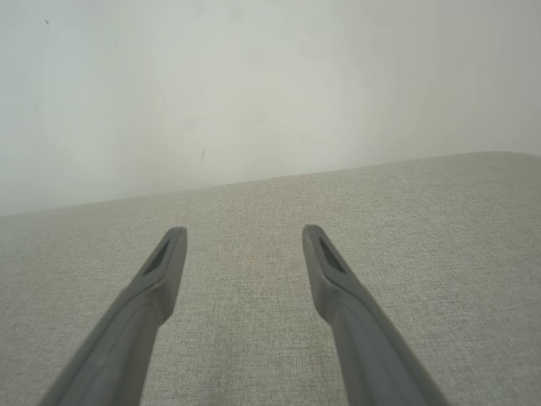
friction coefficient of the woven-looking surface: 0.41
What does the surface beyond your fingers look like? It is a plain greyish-beige surface with a woven, fabric-like texture.
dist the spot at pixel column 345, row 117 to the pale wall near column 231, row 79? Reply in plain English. Around 20 centimeters.
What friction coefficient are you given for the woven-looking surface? It's 0.41.
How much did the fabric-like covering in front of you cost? I can't tell its price from the photo.
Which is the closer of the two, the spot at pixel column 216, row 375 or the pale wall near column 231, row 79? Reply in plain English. The spot at pixel column 216, row 375 sits closer.
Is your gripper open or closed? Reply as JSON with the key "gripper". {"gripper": "open"}
